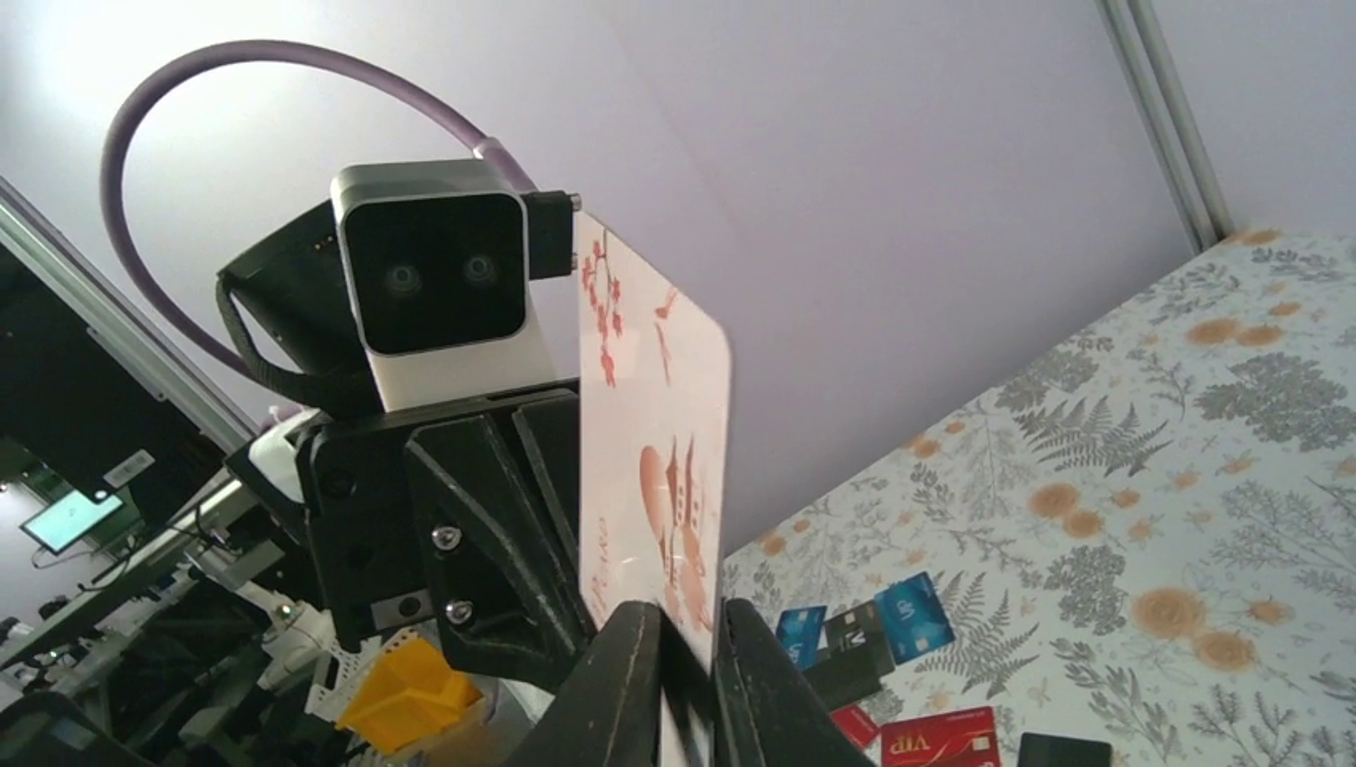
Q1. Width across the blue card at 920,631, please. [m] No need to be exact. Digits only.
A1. 0.05

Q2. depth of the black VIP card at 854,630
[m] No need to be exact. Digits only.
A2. 0.62

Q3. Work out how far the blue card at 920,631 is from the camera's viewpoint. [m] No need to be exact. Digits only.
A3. 0.57

